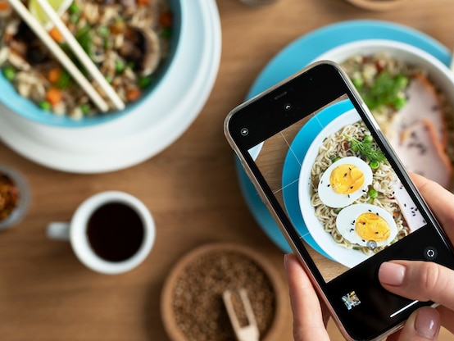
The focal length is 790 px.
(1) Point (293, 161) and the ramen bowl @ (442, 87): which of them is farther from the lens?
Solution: The ramen bowl @ (442, 87).
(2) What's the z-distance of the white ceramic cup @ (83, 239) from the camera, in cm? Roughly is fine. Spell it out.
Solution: Seventy-two centimetres.
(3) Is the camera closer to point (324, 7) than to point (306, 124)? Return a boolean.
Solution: False
